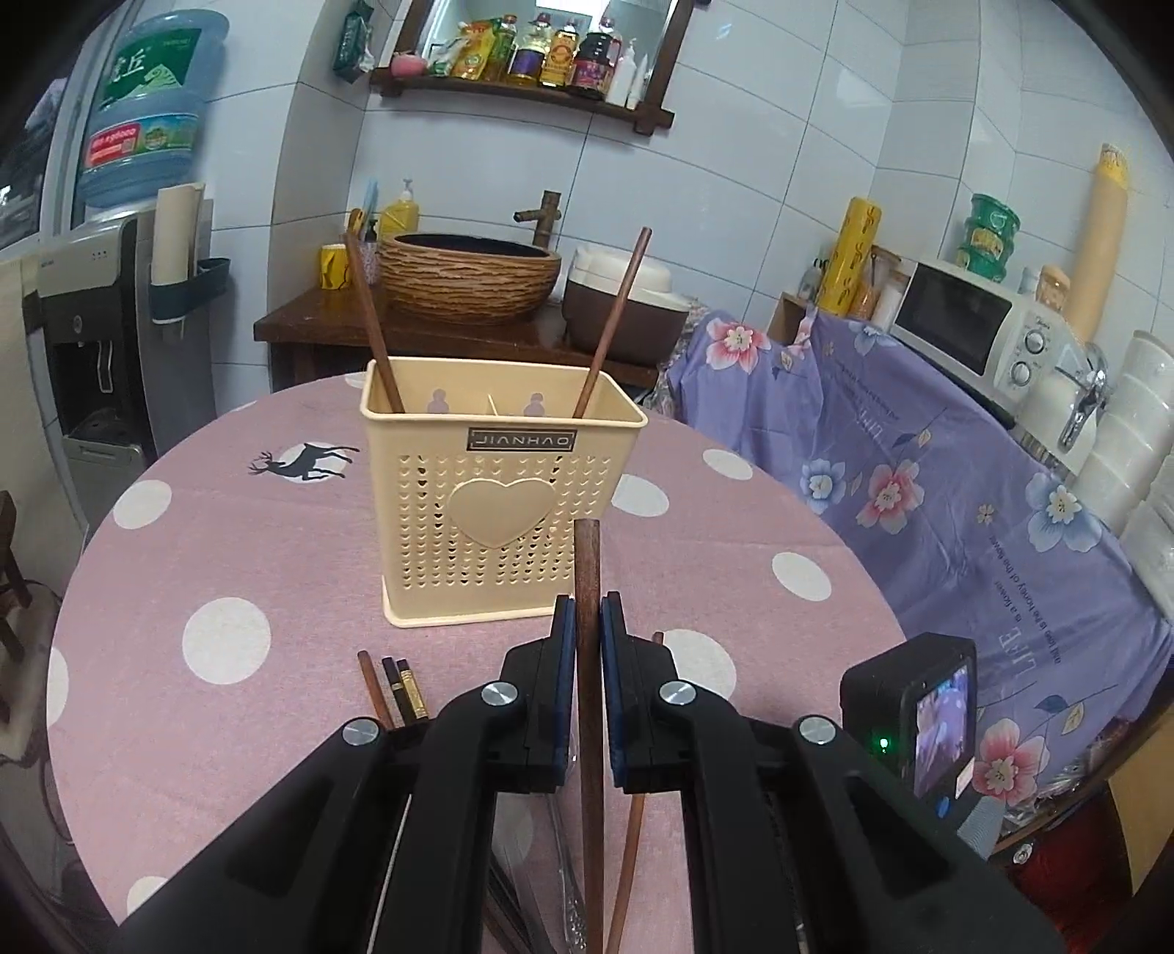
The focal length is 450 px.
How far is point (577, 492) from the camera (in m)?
0.246
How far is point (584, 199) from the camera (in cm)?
100.1
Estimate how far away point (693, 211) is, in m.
1.044
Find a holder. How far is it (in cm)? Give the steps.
Position in the image: (503, 507)
Edge pixels: (374, 493), (619, 478)
Apparent span = √((619 - 374)² + (493 - 478)²) = 245 px
Real span ≈ 12.9 cm
Depth = focal length × real span / apparent span = 450 × 12.9 / 245 = 23.7 cm
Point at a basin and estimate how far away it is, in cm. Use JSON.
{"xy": [470, 276], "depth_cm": 70.4}
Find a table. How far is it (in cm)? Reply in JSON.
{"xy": [221, 558], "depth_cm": 25.5}
